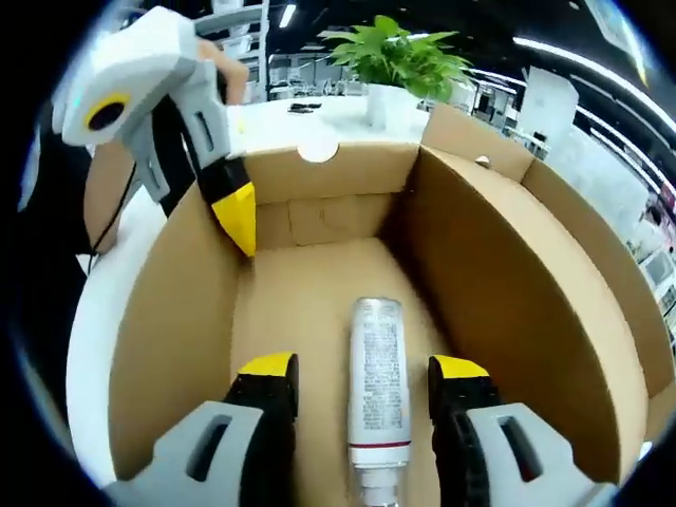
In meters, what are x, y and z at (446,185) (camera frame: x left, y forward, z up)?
(-0.063, 0.138, 0.049)

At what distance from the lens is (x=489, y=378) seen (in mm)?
73

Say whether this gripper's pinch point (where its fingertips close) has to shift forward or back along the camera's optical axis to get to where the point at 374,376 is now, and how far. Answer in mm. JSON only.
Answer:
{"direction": "back", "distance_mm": 32}

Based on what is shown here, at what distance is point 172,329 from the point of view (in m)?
0.07

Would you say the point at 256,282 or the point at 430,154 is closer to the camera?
the point at 430,154

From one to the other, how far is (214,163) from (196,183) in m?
0.02

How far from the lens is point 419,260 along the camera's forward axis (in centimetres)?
18.0

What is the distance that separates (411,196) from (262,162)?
12.1 centimetres

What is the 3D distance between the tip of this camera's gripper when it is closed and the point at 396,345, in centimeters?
2.3

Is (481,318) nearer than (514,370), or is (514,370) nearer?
(514,370)

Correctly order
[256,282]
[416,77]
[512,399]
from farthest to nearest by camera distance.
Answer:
1. [416,77]
2. [256,282]
3. [512,399]

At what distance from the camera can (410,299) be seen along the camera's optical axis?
168 mm

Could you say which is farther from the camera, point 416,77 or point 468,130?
point 416,77

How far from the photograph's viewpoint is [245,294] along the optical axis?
160mm

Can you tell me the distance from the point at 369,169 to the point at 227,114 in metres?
0.11

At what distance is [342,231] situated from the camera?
0.651 ft

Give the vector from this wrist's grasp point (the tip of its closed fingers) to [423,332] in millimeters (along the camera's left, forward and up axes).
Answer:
(-39, 21, 2)

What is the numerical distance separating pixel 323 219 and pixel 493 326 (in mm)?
150

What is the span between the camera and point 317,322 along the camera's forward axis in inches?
5.89

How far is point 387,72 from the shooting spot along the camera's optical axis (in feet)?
1.29

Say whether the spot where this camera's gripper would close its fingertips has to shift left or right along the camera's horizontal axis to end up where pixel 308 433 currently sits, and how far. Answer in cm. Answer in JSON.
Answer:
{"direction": "left", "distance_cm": 3.7}

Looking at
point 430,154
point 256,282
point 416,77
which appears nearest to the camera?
point 430,154

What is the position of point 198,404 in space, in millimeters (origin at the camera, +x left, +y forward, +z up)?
(76, 70, -72)

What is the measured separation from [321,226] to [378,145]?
8.3 centimetres

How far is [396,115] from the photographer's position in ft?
1.61

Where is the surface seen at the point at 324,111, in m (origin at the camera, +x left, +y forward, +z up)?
(0.110, 0.716, 0.560)

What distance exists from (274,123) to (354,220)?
0.60m
